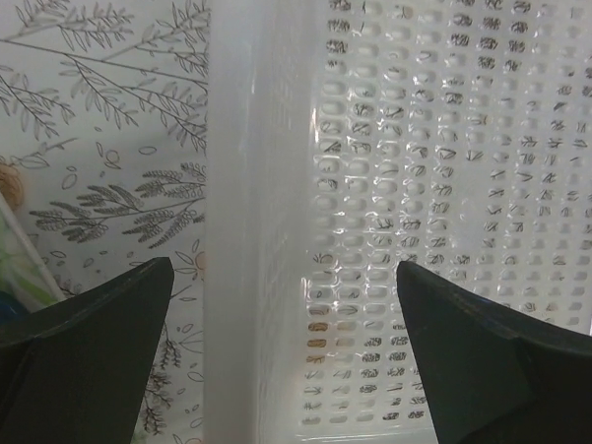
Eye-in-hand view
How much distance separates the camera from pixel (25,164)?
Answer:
around 17.4 centimetres
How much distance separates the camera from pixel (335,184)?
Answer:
around 20.1 centimetres
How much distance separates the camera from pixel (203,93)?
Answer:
around 18.3 centimetres
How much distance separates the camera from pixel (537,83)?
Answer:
around 21.1 centimetres
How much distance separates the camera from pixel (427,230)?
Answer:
around 21.5 centimetres
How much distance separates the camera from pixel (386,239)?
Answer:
around 21.2 centimetres
